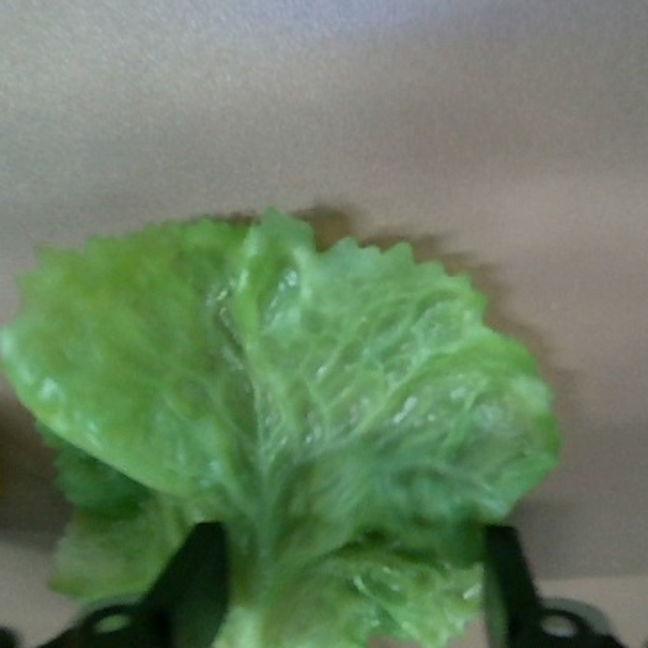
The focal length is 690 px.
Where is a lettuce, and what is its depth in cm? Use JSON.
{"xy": [325, 402], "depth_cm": 13.0}
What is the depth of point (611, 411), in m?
0.143
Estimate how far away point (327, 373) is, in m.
0.130
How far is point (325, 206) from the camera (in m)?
0.135
